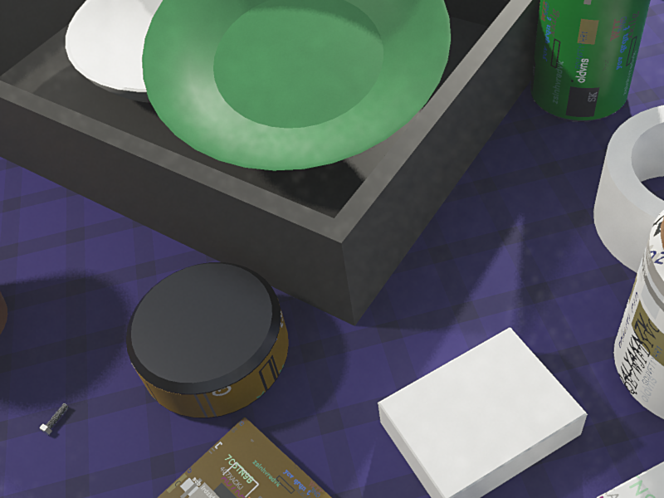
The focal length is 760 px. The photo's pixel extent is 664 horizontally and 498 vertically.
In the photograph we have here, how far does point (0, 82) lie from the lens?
49.8cm

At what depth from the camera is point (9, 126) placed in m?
0.514

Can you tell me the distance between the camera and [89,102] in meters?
0.592

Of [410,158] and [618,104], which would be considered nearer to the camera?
[410,158]

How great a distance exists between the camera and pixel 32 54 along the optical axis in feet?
2.109

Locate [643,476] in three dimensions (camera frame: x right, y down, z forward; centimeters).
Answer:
(13.8, 10.1, 33.4)

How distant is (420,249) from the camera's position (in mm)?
466

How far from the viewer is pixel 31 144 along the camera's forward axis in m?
0.515

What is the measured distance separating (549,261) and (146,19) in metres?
0.392

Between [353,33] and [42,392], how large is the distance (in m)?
0.306

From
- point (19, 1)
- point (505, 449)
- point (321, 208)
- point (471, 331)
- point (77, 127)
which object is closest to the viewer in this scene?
point (505, 449)

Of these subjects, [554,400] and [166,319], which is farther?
[166,319]

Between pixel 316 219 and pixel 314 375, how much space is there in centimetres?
9.0

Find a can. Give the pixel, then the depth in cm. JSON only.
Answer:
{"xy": [208, 339], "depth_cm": 39.9}

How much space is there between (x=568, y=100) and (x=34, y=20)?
0.438 m

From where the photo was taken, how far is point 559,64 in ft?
1.605

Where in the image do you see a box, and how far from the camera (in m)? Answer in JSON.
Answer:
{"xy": [480, 418], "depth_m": 0.366}

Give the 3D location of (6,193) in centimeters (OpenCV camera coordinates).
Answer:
(-23.2, -3.9, 54.0)

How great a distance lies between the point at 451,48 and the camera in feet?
1.914

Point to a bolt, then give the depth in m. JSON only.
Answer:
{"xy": [53, 420], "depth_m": 0.414}

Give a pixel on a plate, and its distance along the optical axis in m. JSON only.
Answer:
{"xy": [292, 75], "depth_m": 0.513}
